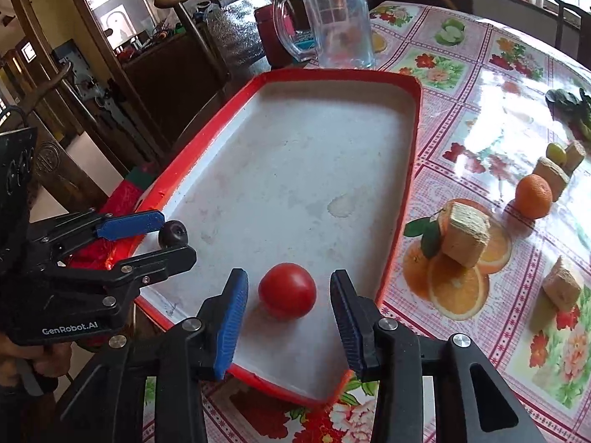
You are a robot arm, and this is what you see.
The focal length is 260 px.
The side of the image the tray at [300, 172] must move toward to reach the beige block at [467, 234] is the right.
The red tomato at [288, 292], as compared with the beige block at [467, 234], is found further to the left in the image.
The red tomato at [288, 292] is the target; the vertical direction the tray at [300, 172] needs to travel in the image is down.
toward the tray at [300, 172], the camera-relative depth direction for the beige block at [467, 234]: farther
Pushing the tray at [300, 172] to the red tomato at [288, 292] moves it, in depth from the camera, closer
